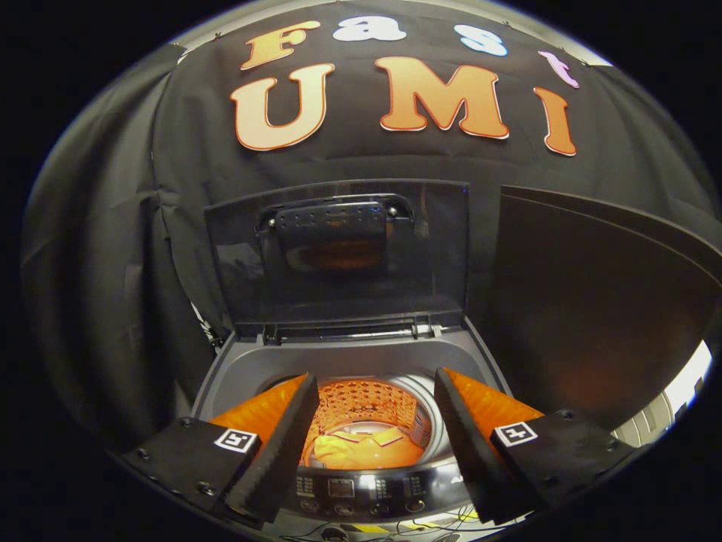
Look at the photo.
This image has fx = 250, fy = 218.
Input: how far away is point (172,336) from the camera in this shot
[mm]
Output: Approx. 590 mm
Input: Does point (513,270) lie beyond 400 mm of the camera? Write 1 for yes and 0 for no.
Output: 0
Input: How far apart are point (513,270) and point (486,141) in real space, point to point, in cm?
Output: Approx. 47.9 cm
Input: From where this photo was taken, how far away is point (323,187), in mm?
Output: Approx. 271 mm
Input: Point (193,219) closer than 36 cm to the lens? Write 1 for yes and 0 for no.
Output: 0
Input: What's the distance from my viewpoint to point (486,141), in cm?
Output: Approx. 51.4 cm
